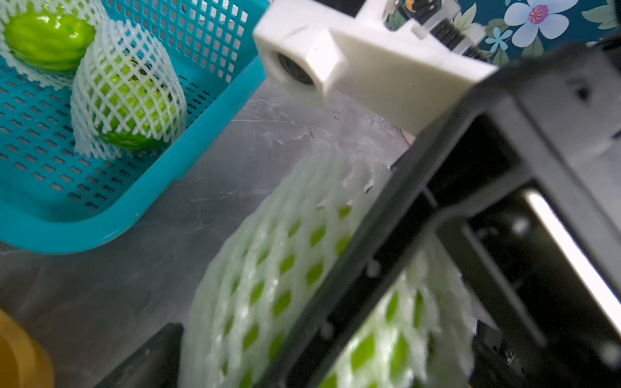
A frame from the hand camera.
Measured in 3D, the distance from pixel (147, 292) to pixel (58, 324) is 54 mm.
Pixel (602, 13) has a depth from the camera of 374 mm.
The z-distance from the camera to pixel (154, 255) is 232 mm.
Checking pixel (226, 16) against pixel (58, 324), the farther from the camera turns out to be pixel (226, 16).
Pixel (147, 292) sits 219 mm from the camera.
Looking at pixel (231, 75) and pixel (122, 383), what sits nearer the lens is pixel (122, 383).
